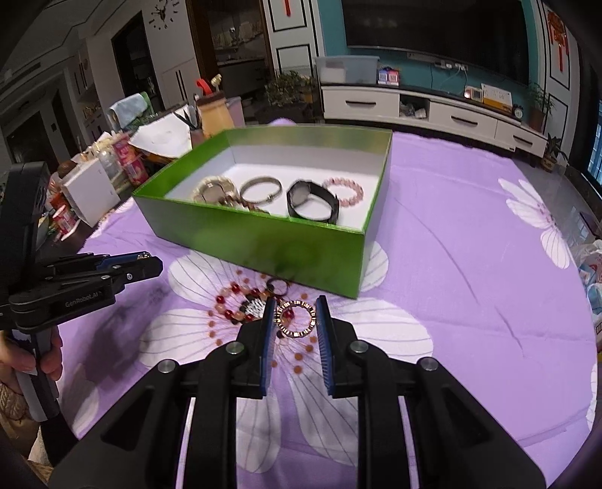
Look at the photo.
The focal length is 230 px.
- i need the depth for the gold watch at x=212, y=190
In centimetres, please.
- 29.1 cm
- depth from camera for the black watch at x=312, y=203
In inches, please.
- 11.1 in
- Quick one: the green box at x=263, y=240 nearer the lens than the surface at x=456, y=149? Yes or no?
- Yes
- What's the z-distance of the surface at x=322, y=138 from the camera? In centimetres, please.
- 30.0 cm
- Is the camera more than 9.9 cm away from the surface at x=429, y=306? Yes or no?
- Yes
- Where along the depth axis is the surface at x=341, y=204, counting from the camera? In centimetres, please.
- 27.0 cm
